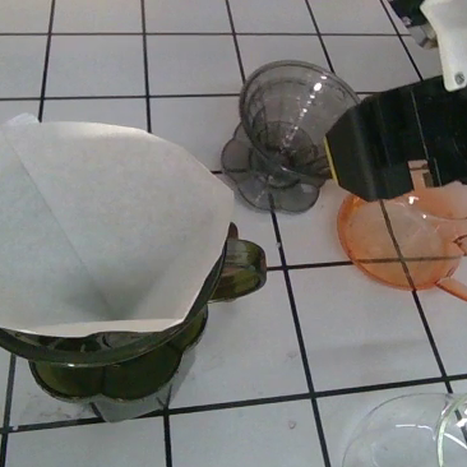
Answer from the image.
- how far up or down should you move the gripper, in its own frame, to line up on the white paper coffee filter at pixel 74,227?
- It's 0.033 m down.
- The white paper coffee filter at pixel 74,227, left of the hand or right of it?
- The white paper coffee filter at pixel 74,227? left.
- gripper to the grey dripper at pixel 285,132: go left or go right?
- Confirmed: right.
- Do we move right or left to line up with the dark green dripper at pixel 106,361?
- Left.
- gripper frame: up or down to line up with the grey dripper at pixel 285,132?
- Move down.
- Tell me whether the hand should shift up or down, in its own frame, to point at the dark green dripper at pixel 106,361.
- It's down.
